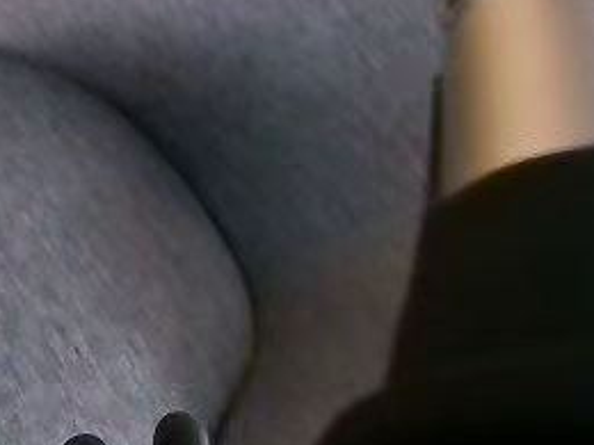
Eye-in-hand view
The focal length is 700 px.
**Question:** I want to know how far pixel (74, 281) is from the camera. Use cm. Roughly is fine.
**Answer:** 59 cm

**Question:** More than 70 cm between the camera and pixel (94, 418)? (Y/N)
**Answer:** N

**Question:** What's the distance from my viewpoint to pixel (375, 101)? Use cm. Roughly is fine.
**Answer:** 97 cm

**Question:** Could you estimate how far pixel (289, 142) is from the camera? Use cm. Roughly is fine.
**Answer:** 97 cm

